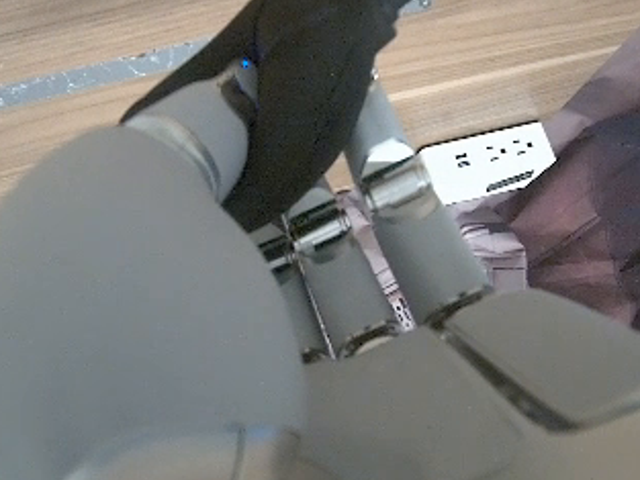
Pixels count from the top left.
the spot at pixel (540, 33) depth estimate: 15 in.
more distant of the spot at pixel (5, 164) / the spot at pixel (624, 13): The spot at pixel (624, 13).
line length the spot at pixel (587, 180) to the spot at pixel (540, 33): 11 in.
